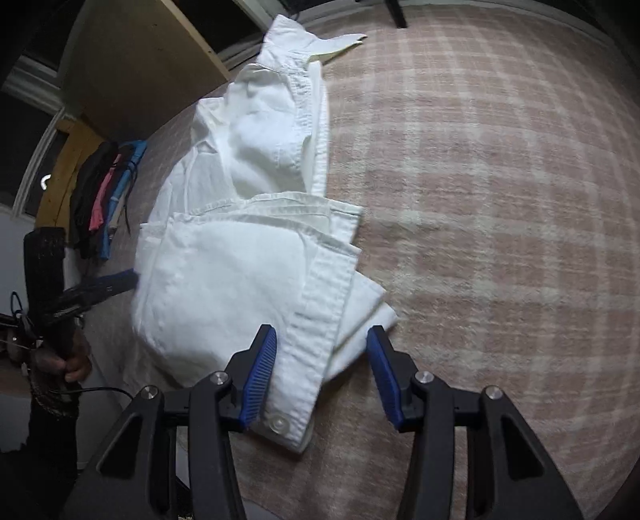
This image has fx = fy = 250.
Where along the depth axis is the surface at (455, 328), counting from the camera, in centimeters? 12.5 cm
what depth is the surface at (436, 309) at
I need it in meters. 0.133 m
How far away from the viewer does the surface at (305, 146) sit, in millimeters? 182 mm
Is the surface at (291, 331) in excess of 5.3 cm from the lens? Yep
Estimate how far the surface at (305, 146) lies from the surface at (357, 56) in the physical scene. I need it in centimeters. 16.4 cm
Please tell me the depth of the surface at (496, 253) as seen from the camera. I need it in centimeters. 12.2 cm
